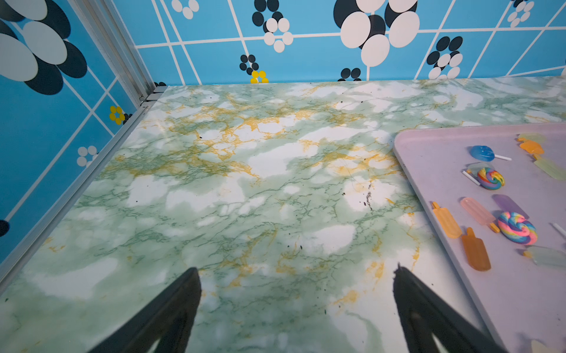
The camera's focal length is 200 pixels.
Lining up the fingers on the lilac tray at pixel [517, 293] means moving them 6.9 inches right and 2.6 inches down.
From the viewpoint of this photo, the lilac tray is 6.1 inches away.
